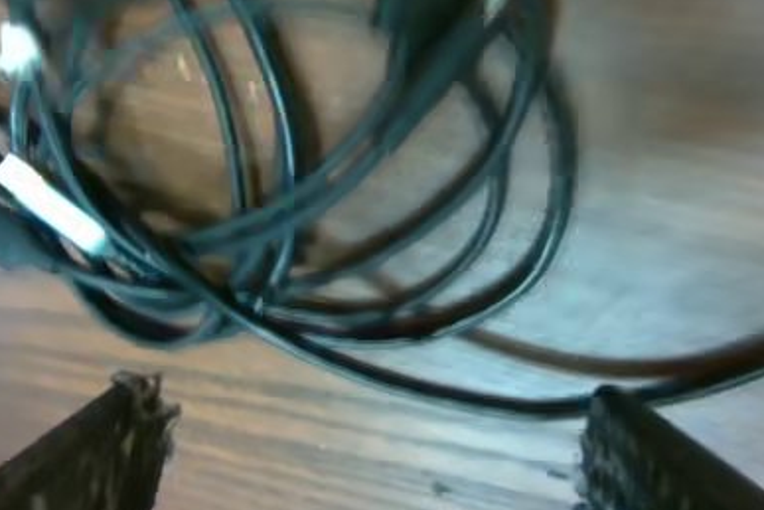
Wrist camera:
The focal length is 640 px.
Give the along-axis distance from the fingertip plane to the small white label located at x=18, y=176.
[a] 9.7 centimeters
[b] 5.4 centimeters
a

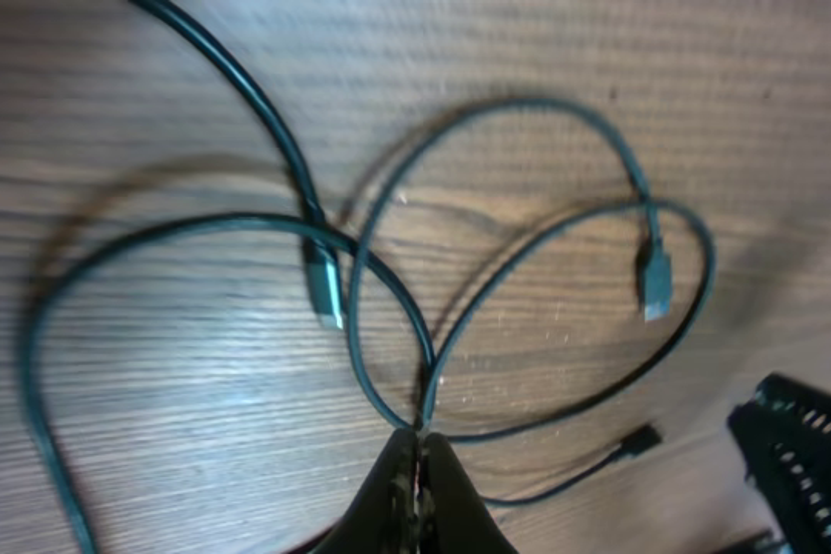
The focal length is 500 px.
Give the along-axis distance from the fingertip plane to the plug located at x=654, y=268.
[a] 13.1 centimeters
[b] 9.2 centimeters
a

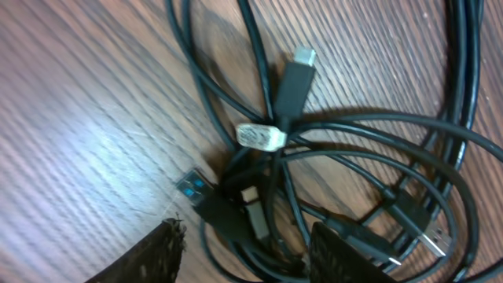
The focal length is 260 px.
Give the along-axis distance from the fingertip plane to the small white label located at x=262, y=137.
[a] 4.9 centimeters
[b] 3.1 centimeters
b

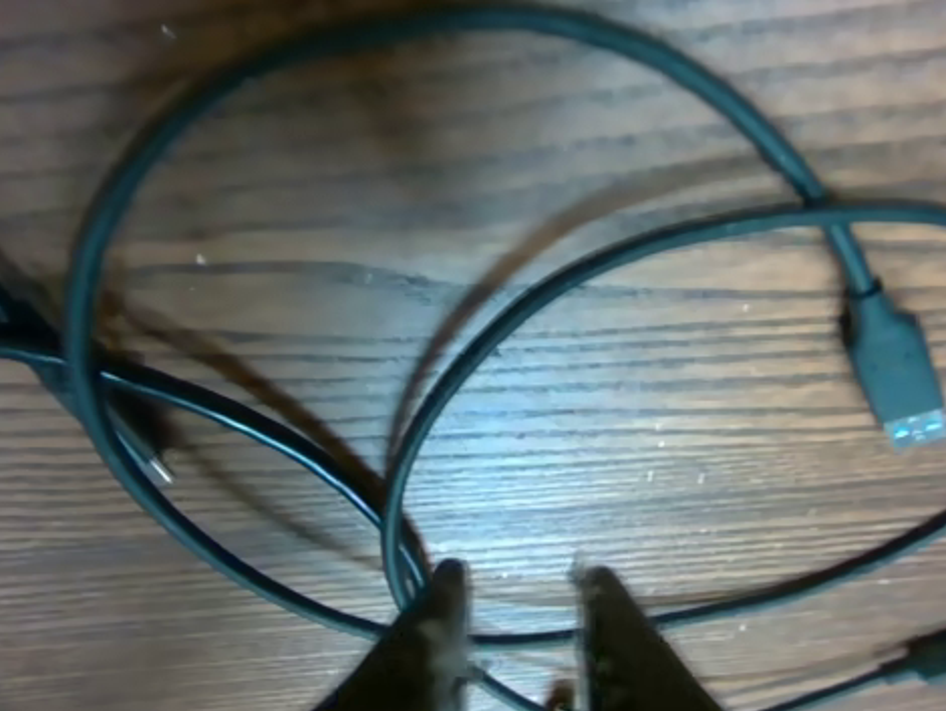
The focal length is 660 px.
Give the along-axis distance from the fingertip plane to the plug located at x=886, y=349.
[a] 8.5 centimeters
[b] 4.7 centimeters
b

